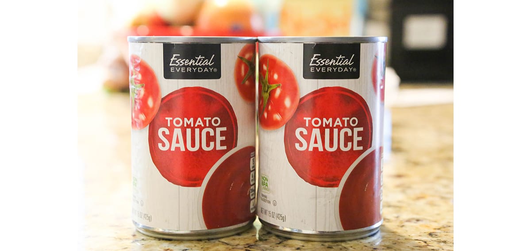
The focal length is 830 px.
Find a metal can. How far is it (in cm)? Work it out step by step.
Location: (320, 135)
Edges: (320, 239), (321, 38)
Size in pixels = √((321 − 320)² + (239 − 38)²) = 201 px
Physical size ≈ 11.5 cm
Depth = focal length × physical size / size in pixels = 830 × 11.5 / 201 = 47.5 cm
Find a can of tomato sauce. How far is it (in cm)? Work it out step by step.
Location: (193, 135)
Edges: (191, 36), (193, 239)
Size in pixels = √((193 − 191)² + (239 − 36)²) = 203 px
Physical size ≈ 11.6 cm
Depth = focal length × physical size / size in pixels = 830 × 11.6 / 203 = 47.4 cm
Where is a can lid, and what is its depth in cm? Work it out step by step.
Location: (323, 39)
Edges: (258, 39), (386, 39)
Size in pixels = 386 − 258 = 128 px
Physical size ≈ 7.2 cm
Depth = focal length × physical size / size in pixels = 830 × 7.2 / 128 = 46.7 cm
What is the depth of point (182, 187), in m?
0.472
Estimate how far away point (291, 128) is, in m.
0.472
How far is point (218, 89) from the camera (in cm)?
47.0
